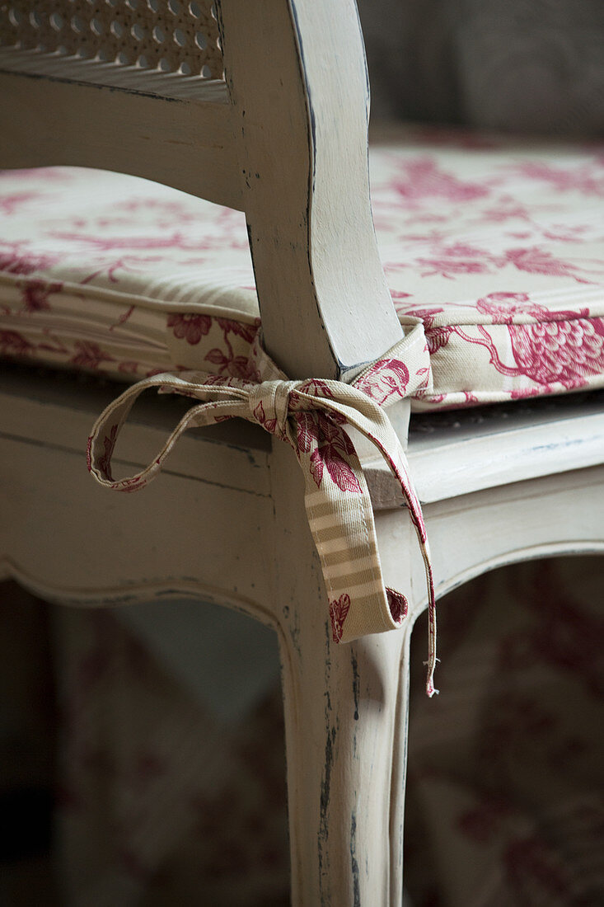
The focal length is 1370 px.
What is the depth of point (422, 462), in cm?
66.0
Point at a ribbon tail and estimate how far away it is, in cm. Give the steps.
Pixel: (400, 469)
Opposite edges: (359, 392), (435, 692)
Apparent span = √((435 − 359)² + (692 − 392)²) = 309 px
Actual span ≈ 13.4 cm
Depth = focal length × actual span / apparent span = 1370 × 13.4 / 309 = 59.4 cm
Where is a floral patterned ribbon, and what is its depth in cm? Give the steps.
Pixel: (319, 464)
Opposite edges: (180, 372), (433, 584)
Apparent span = √((433 − 180)² + (584 − 372)²) = 330 px
Actual span ≈ 14.6 cm
Depth = focal length × actual span / apparent span = 1370 × 14.6 / 330 = 60.6 cm
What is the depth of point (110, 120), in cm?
64.5
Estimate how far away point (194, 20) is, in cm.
60.8
